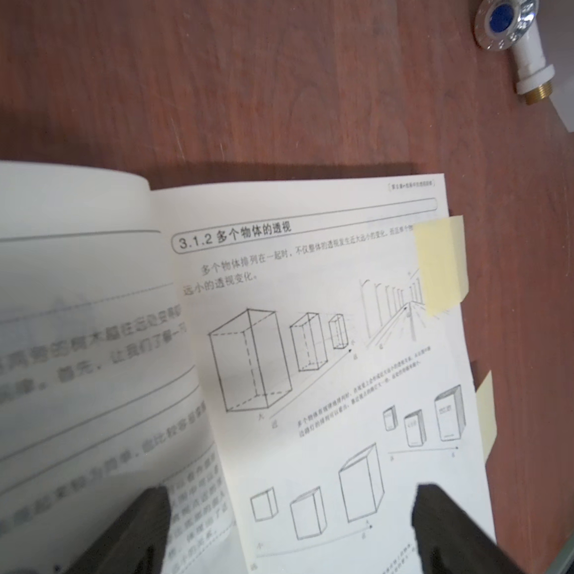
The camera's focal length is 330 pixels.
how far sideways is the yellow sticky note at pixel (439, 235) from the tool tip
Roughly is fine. 0.09 m to the right.
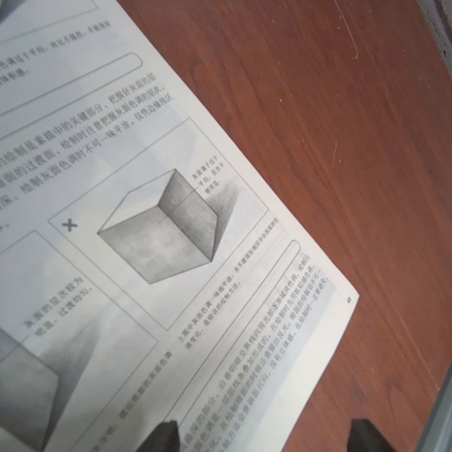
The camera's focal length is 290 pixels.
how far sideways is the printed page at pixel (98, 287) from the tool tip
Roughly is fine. 0.06 m to the left.
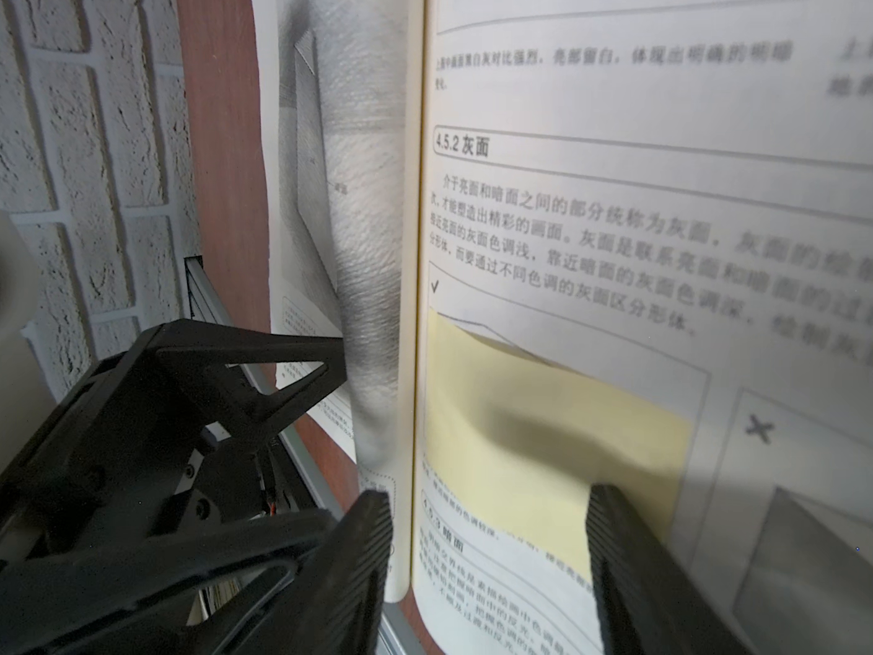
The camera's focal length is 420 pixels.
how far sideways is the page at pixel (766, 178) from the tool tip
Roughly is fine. 0.04 m to the right.
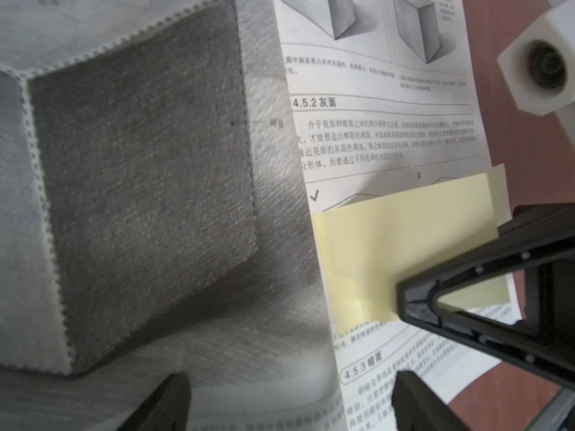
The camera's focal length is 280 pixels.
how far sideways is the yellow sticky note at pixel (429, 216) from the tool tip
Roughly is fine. 0.07 m to the right.
